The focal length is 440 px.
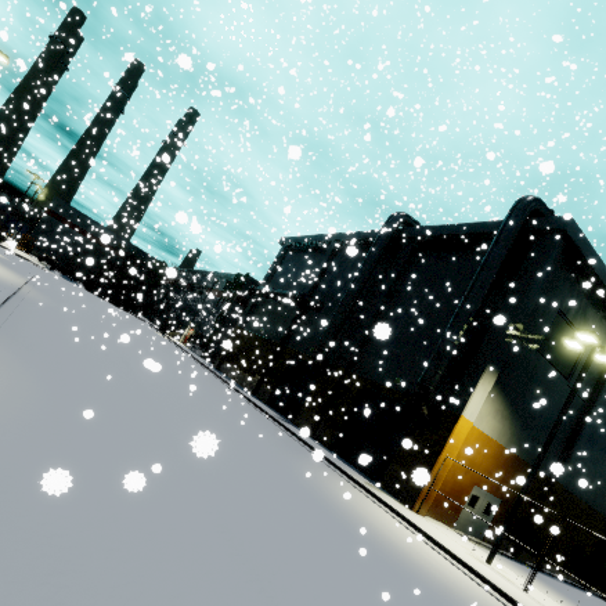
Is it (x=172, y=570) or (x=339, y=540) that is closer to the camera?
(x=172, y=570)

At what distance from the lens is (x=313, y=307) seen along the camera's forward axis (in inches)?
1422

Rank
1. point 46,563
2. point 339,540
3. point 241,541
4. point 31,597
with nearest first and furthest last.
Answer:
point 31,597, point 46,563, point 241,541, point 339,540

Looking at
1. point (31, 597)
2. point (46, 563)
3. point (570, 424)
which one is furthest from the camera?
point (570, 424)

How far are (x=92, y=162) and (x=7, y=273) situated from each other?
17403 mm

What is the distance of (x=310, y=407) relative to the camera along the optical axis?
98.6ft

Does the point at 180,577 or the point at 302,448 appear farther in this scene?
the point at 302,448

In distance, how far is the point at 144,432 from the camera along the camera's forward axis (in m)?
10.1

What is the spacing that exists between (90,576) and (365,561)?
694cm

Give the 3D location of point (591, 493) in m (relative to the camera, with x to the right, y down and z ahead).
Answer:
(19.01, 12.56, 27.24)

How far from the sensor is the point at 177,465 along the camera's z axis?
9.00 meters

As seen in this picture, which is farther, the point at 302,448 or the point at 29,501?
the point at 302,448

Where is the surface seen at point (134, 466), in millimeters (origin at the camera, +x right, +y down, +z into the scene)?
(-2988, 2949, 7671)

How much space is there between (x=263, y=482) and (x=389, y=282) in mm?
20750

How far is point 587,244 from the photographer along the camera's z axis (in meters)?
22.0

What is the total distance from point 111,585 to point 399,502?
58.7 feet

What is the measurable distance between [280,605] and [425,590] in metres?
5.71

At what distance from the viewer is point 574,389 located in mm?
17189

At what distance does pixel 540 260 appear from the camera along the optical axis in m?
21.4

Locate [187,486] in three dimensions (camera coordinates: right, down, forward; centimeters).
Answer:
(-218, 350, 809)

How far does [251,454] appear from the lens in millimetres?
14050

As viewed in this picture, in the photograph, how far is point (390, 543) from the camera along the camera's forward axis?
39.9 feet

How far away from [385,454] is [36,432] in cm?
1935
